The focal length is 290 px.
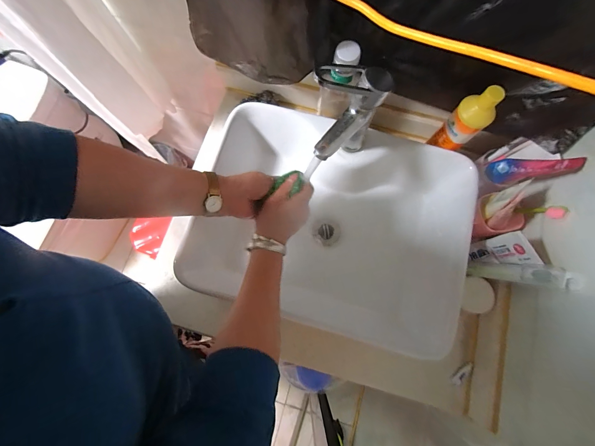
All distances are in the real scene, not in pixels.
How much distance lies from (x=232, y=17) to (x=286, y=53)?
90 mm

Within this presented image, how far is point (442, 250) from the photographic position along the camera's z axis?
0.499 m

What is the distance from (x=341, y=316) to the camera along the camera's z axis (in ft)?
1.678

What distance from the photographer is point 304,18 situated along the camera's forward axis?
382 mm

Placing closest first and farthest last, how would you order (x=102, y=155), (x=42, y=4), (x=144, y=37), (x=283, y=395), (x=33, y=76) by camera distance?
(x=102, y=155) → (x=42, y=4) → (x=144, y=37) → (x=33, y=76) → (x=283, y=395)

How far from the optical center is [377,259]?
0.538 metres

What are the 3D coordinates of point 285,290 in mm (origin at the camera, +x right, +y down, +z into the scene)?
(-23, 128, 545)

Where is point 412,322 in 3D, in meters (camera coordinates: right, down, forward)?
(0.189, 0.163, 0.472)

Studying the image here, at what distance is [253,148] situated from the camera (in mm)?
576

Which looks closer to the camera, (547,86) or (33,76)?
(547,86)

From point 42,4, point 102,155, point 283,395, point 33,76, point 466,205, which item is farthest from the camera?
point 283,395

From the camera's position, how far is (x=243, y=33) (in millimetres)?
426

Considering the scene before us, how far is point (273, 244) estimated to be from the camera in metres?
0.413

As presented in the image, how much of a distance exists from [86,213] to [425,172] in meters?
0.507

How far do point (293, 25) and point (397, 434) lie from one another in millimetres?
1167

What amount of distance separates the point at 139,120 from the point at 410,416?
1.177 m

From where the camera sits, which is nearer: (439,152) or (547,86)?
(547,86)

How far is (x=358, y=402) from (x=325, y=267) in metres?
0.786

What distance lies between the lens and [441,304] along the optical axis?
1.541 ft

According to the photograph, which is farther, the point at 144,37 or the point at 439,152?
the point at 144,37

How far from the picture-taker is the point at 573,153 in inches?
17.30

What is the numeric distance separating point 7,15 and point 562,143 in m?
0.784

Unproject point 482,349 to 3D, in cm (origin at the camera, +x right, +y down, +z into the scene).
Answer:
(33.6, 23.0, 52.1)
